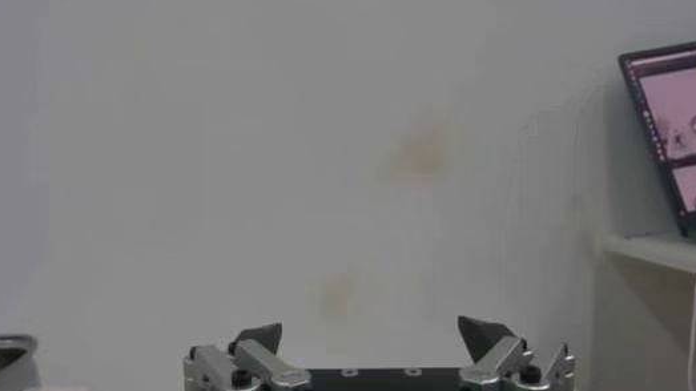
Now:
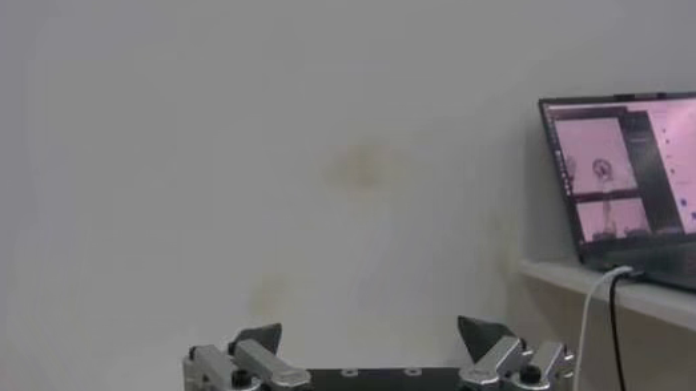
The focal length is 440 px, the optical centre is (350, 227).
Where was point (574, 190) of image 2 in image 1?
[669, 154]
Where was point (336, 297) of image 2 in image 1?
[408, 291]
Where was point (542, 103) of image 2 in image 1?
[623, 59]
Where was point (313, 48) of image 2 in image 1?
[362, 34]
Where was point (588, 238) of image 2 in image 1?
[691, 207]
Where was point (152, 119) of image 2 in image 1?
[209, 128]
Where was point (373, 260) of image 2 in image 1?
[444, 250]
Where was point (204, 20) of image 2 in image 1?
[249, 21]
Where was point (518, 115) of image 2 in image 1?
[594, 76]
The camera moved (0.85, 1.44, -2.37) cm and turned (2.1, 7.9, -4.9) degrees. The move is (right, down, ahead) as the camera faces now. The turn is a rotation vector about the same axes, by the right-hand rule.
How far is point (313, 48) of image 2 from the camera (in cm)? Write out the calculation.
Same point in image 1: (362, 34)
Lens distortion: small
With the camera's turn undone = (362, 34) rotated by (-2.1, -7.9, 4.9) degrees = (317, 51)
Shift in x = 317 − 313 = 4 px, too small to triangulate
Depth by eye ≈ 61.7 cm
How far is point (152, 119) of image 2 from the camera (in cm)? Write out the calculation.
Same point in image 1: (209, 128)
Lens distortion: small
With the camera's turn undone = (209, 128) rotated by (-2.1, -7.9, 4.9) degrees = (149, 125)
Shift in y = 125 − 119 = 6 px, too small to triangulate
Depth by eye ≈ 58.9 cm
